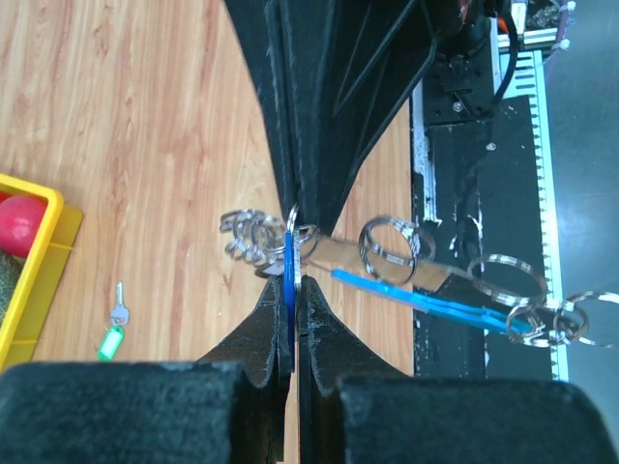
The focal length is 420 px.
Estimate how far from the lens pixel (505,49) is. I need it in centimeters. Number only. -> 44.4
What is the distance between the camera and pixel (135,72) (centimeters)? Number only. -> 56.8
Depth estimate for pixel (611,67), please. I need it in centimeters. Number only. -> 41.3
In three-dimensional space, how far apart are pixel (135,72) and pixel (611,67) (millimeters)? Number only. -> 559
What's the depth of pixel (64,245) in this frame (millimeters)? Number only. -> 518
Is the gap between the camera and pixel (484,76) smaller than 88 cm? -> yes
